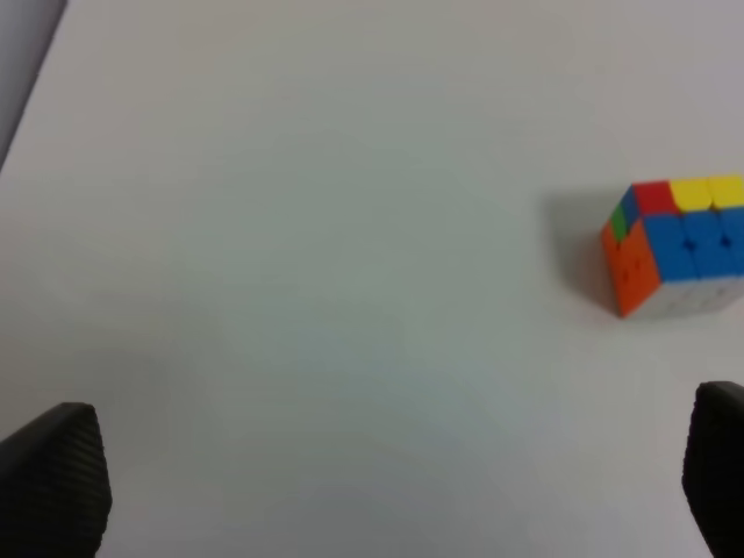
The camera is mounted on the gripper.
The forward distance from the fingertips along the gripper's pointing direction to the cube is twenty-two centimetres.
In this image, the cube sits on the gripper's right.
